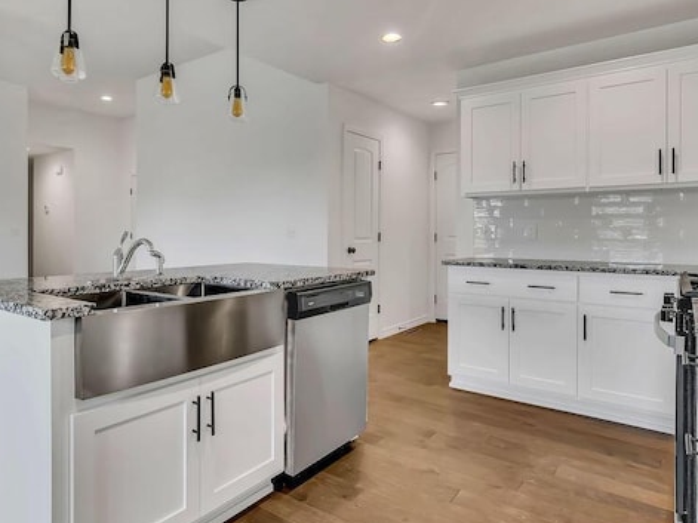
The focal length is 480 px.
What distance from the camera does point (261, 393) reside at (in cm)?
205

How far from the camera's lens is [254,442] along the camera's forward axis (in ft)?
6.65

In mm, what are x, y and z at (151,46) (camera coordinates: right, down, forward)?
(-1797, -1955, 4187)

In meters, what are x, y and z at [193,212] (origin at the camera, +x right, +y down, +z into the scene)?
(-1.74, -0.55, 5.23)

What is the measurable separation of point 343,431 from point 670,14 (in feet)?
11.1

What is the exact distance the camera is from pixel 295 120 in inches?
179

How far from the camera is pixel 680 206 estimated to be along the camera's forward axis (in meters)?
3.52

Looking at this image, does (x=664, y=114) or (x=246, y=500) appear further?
(x=664, y=114)

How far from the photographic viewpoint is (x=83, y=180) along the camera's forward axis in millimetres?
7101

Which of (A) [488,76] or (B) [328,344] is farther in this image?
(A) [488,76]

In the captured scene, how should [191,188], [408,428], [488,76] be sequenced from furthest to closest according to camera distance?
1. [191,188]
2. [488,76]
3. [408,428]

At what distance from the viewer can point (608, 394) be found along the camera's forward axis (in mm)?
3191

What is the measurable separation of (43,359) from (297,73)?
3525 mm

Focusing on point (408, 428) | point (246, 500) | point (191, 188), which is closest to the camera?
point (246, 500)

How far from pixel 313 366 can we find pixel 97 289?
101 cm

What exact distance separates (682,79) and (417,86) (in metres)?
2.19

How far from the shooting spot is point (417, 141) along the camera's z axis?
6.09m

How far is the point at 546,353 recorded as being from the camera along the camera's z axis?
3.38 meters

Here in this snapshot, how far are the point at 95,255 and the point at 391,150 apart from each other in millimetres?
4953

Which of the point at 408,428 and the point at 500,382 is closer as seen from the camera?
the point at 408,428

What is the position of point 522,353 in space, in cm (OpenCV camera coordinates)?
(117, 62, 346)

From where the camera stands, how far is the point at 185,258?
5337mm

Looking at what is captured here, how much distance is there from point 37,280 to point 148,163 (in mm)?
3990
